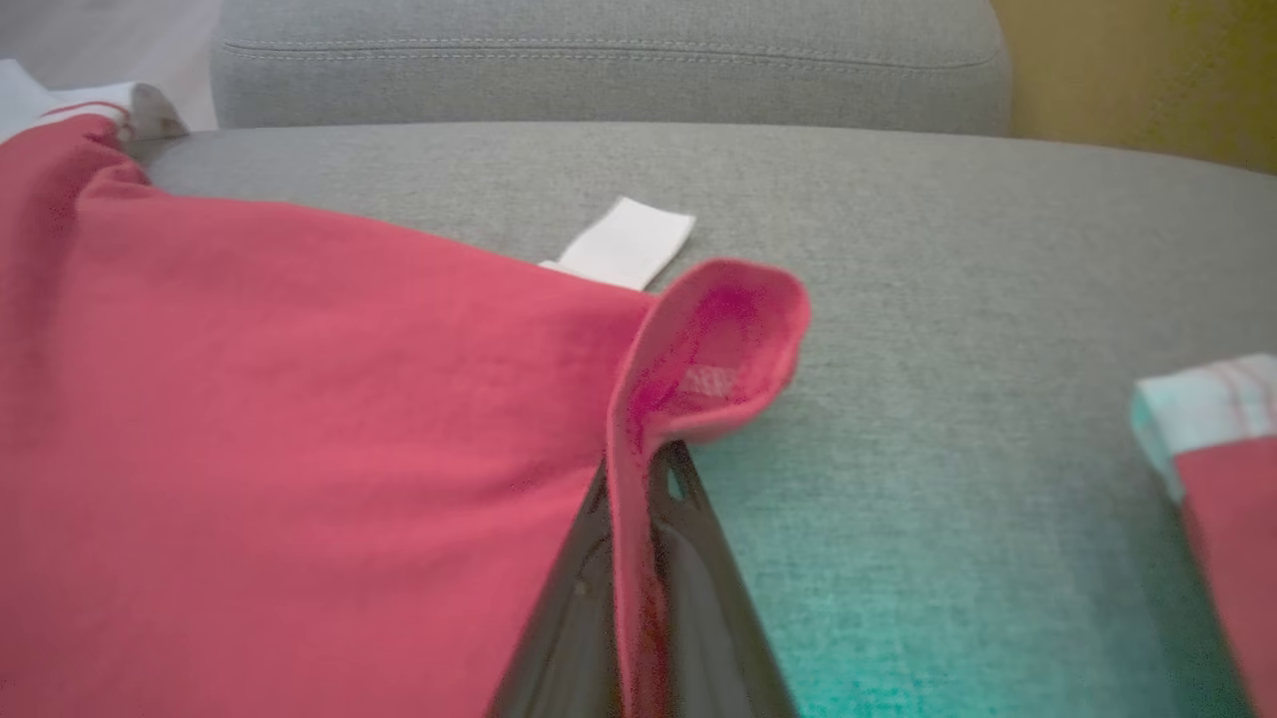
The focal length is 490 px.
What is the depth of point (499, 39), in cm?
29.0
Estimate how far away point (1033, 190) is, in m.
0.16
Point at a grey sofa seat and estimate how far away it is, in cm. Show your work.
Position in the image: (831, 63)
Endpoints: (212, 67), (1009, 67)
Apparent size = 1009 − 212 = 797 px
Actual size ≈ 52.1 cm
Depth = focal length × actual size / apparent size = 490 × 52.1 / 797 = 32.0 cm
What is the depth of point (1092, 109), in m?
0.32
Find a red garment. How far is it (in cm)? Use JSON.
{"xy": [316, 405], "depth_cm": 10.1}
